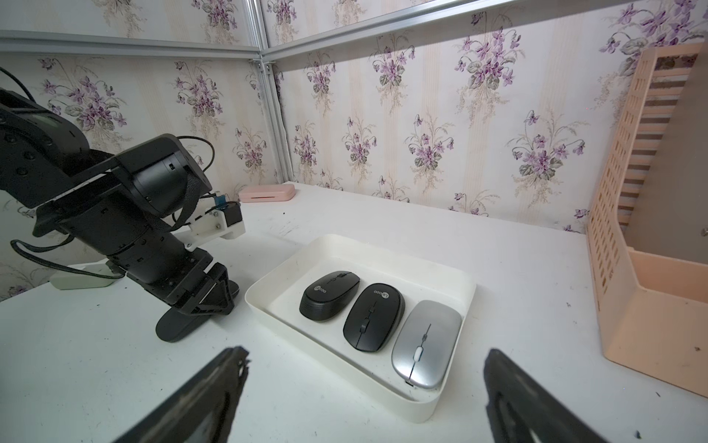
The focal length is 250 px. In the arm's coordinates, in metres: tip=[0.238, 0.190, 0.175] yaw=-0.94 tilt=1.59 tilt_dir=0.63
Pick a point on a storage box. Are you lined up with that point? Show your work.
Storage box: pixel (325, 354)
Where the gripper would land if it went straight down: below the picture
Error right in the picture ≈ -0.047 m
Error up in the picture ≈ 0.119 m
Picture right, in the arm's axes = (cos(yaw), sin(yaw)) = (cos(-0.94), sin(-0.94)) = (0.590, -0.808)
Picture up, in the arm's axes = (-sin(yaw), cos(yaw)) = (0.808, 0.590)
Move = error right · picture right + error up · picture up = -0.047 · (0.590, -0.808) + 0.119 · (0.808, 0.590) = (0.068, 0.108) m
New position = tip + move = (0.238, 0.190) + (0.068, 0.108) = (0.306, 0.298) m
Distance to move = √(0.068² + 0.108²) = 0.128 m
Lined up (within 0.02 m)? 0.128 ≥ 0.02, so no
